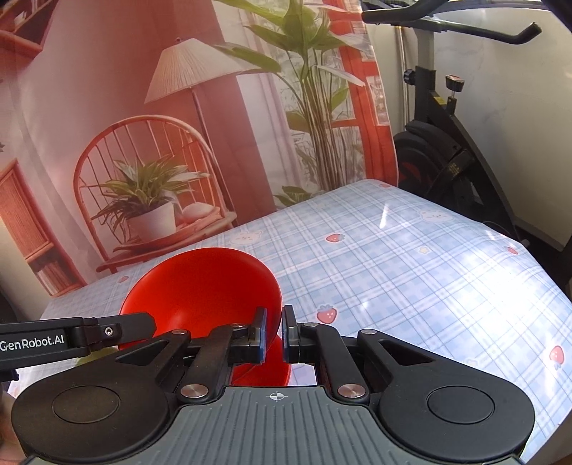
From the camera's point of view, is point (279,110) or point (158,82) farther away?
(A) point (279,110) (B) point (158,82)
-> A
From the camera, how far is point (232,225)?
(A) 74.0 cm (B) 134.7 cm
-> A
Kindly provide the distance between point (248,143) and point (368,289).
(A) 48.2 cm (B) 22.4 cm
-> A
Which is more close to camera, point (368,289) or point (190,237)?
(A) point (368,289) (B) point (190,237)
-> A
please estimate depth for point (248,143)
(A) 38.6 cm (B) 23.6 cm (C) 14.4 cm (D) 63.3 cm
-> D
